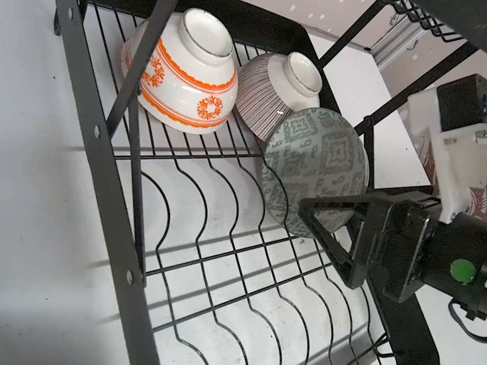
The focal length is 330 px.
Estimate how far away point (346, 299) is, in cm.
37.8
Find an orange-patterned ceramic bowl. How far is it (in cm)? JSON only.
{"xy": [188, 79], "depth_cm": 27.4}
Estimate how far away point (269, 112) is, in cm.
33.9
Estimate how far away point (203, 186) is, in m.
0.320
